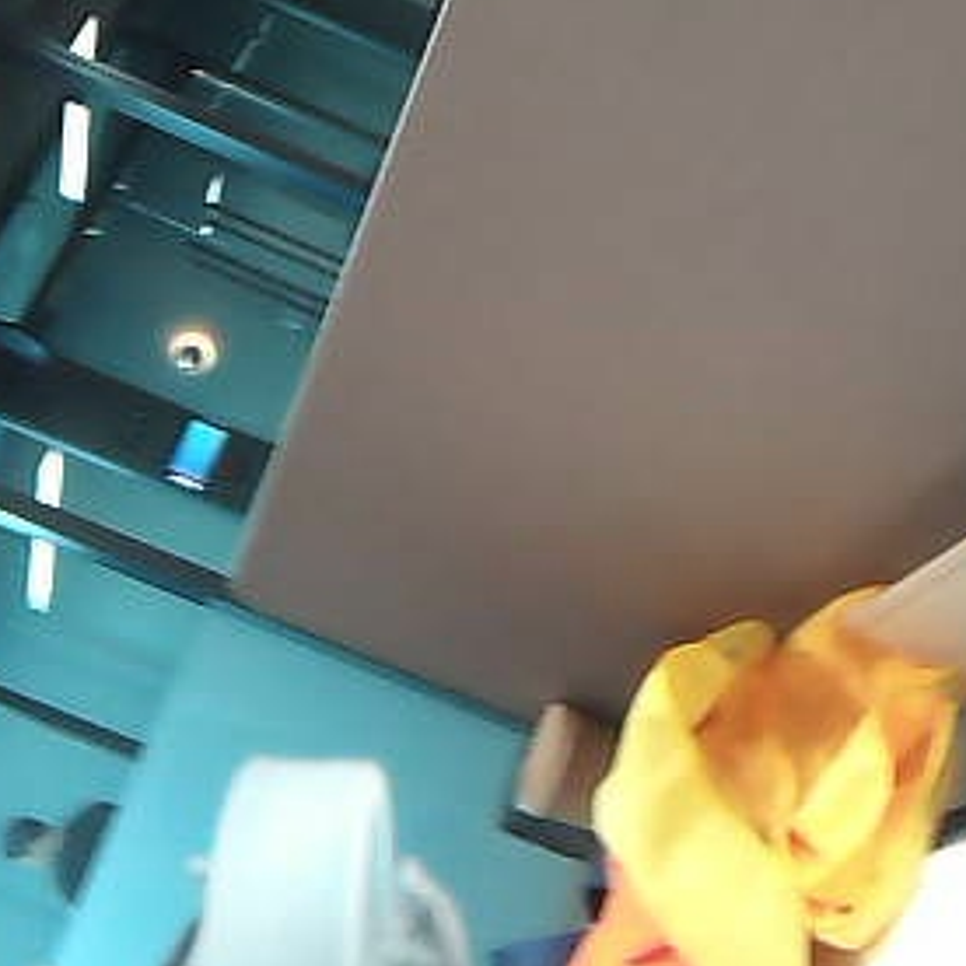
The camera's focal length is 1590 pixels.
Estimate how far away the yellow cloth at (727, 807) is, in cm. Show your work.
Physical size ~ 14.5 cm
Opposite edges: (616, 758), (913, 890)
Apparent size = sqrt((913 - 616)**2 + (890 - 758)**2) = 325 px
Distance = focal length * physical size / apparent size = 1590 * 14.5 / 325 = 70.9 cm
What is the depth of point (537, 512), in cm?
84.5
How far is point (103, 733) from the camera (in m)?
4.377
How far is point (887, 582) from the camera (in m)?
0.791
